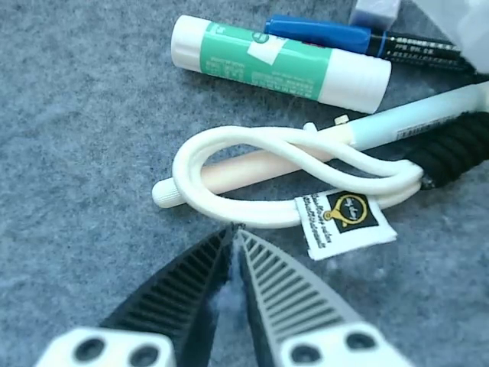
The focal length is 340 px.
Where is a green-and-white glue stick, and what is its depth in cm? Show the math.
Position in the image: (340, 78)
Opposite edges: (171, 40), (385, 88)
Apparent size = √((385 - 171)² + (88 - 40)²) = 219 px
Actual size ≈ 8.1 cm
Depth = focal length × actual size / apparent size = 340 × 8.1 / 219 = 12.6 cm
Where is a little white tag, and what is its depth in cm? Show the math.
Position in the image: (341, 221)
Opposite edges: (303, 230), (380, 210)
Apparent size = √((380 - 303)² + (230 - 210)²) = 80 px
Actual size ≈ 2.8 cm
Depth = focal length × actual size / apparent size = 340 × 2.8 / 80 = 11.9 cm
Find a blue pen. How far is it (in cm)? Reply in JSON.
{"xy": [396, 47], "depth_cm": 13.3}
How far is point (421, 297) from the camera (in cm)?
12.8
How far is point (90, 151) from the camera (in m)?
0.138
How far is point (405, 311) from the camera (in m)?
0.128
